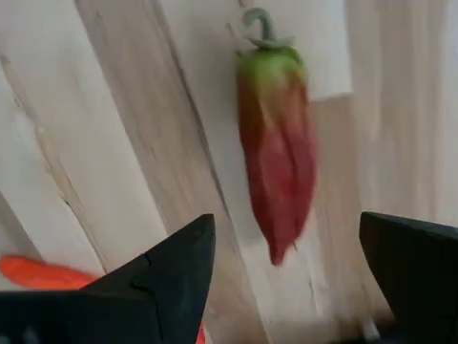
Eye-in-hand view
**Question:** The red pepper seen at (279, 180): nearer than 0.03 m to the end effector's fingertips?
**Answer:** no

